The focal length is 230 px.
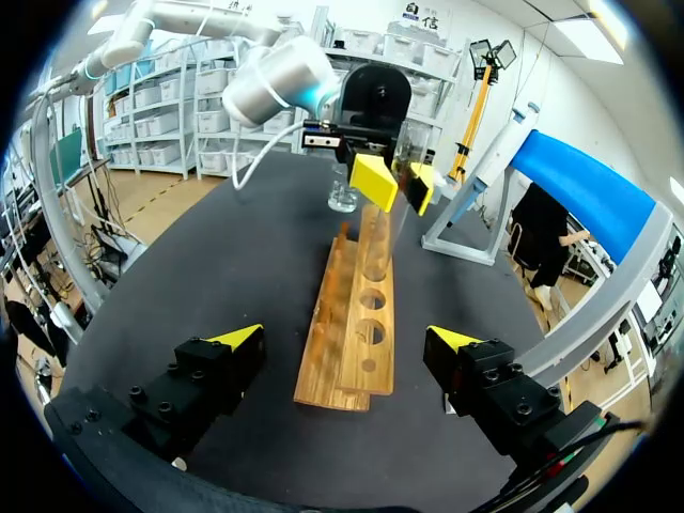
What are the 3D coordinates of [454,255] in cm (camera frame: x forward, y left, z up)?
(39.3, -20.5, -1.2)

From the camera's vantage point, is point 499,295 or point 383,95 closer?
point 383,95

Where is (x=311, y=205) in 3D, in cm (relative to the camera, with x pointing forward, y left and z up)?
(44.4, 7.0, 8.8)

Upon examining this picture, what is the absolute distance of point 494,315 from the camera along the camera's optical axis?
0.289 meters

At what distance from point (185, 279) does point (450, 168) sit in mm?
2512

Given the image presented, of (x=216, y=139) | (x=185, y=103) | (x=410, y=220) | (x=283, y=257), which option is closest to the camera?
(x=283, y=257)

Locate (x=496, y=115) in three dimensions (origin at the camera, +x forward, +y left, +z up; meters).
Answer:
(1.662, -1.570, 1.401)

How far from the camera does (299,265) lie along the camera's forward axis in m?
0.311

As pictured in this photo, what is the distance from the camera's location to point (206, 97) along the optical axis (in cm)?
146.2

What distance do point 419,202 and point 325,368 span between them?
0.166 meters

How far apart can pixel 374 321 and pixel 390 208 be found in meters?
0.082

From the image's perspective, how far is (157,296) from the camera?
21.3 cm

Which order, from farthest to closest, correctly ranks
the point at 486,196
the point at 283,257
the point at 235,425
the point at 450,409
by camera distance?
1. the point at 486,196
2. the point at 283,257
3. the point at 450,409
4. the point at 235,425

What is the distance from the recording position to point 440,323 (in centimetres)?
26.9

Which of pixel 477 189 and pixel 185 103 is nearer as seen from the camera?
pixel 477 189

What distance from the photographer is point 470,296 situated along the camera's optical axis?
316 millimetres

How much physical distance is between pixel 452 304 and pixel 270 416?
0.275 metres

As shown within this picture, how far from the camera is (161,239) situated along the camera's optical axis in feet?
0.946

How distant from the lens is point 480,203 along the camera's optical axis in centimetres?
231.0

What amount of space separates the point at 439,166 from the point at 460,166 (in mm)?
565

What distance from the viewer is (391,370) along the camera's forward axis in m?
0.130

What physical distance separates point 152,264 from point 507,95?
2.850m

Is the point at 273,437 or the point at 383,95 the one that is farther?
the point at 383,95
